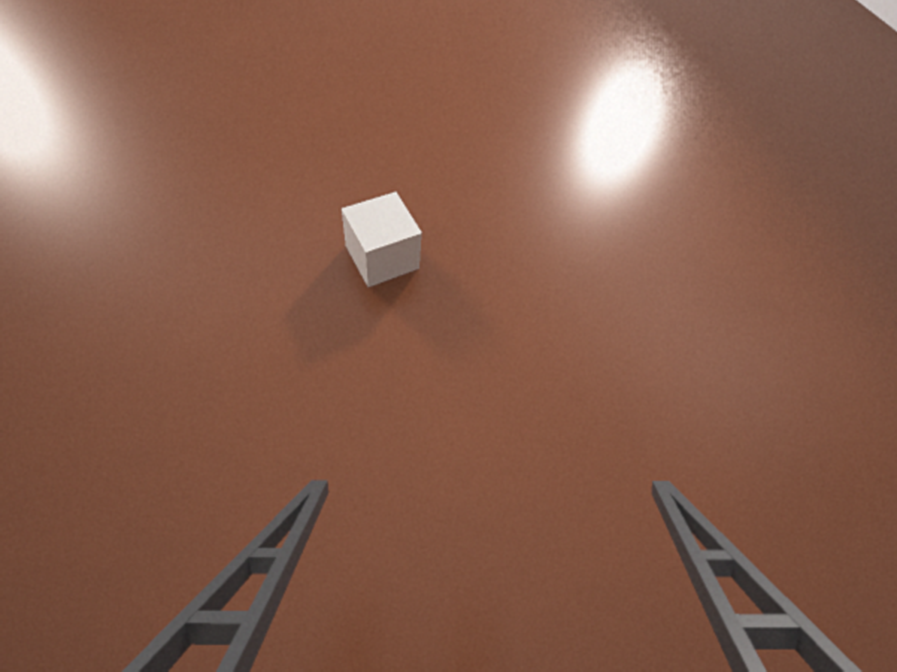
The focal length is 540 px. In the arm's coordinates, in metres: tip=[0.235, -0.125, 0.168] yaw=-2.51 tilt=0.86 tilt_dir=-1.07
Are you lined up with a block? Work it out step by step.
Block: at (382, 238)
Spot straight below the gripper: (439, 569)
Gap right in the image ≈ -0.052 m
Gap up in the image ≈ 0.203 m
Image right, in the arm's axes = (cos(yaw), sin(yaw)) = (cos(-2.51), sin(-2.51)) = (-0.807, -0.590)
Image up, in the arm's axes = (-sin(yaw), cos(yaw)) = (0.590, -0.807)
Move = gap right × image right + gap up × image up = -0.052 × (-0.807, -0.590) + 0.203 × (0.590, -0.807) = (0.162, -0.133) m
Goal = tip + move = (0.235, -0.125) + (0.162, -0.133) = (0.397, -0.258) m
Length of the move = √(0.162² + (-0.133)²) = 0.210 m
Lined up (within 0.02 m)? 0.210 ≥ 0.02, so no
